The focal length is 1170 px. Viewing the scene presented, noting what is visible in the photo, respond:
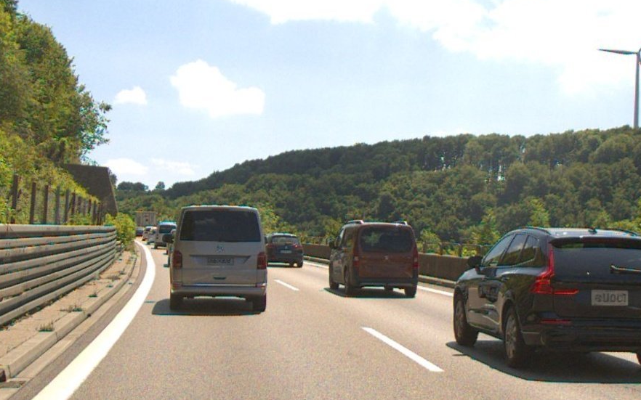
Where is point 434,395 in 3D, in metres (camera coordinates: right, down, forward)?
(1.10, 1.79, 11.29)

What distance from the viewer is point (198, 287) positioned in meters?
21.2

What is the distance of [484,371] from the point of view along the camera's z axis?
13.1m

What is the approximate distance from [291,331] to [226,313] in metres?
3.81

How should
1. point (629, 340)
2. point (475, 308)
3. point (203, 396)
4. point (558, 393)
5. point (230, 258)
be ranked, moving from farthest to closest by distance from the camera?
1. point (230, 258)
2. point (475, 308)
3. point (629, 340)
4. point (558, 393)
5. point (203, 396)

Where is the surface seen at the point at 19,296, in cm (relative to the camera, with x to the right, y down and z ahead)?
(-435, 133, 1675)

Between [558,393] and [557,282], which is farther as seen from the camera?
[557,282]

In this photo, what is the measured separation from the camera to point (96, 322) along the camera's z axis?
1913cm

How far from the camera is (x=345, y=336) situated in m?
17.5

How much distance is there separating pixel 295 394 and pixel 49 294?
10414 mm

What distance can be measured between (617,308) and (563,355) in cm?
89

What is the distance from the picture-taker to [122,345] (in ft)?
50.4

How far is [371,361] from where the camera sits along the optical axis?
1410cm

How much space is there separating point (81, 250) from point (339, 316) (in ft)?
23.4

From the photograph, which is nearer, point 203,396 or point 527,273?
point 203,396

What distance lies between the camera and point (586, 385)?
12.3 metres

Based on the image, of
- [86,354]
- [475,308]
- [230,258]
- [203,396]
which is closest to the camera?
[203,396]

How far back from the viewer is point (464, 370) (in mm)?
13323

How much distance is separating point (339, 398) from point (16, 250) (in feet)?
23.0

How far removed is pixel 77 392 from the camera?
1099 centimetres

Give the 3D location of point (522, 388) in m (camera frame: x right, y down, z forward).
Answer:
(2.05, 1.83, 12.02)

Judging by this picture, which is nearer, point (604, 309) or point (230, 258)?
point (604, 309)

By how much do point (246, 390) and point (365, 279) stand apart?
57.5ft
